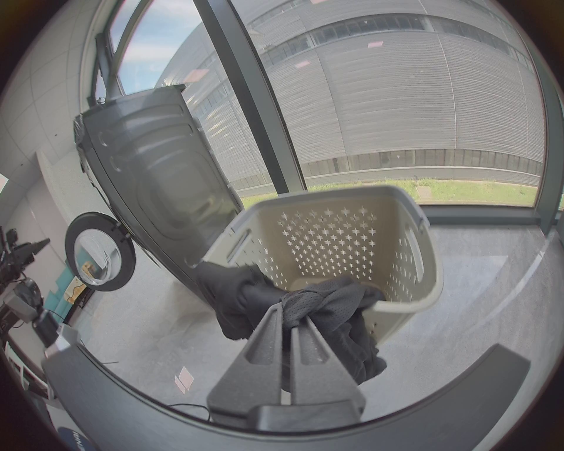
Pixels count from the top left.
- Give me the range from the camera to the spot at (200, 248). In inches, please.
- That's 20.2 inches.
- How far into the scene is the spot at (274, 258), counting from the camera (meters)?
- Depth: 0.493 meters.
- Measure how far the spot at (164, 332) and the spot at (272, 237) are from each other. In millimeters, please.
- ~748 millimeters
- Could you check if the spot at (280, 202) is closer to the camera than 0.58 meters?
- yes
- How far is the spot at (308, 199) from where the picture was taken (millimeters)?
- Looks like 369 millimeters.
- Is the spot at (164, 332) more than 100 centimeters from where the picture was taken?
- no
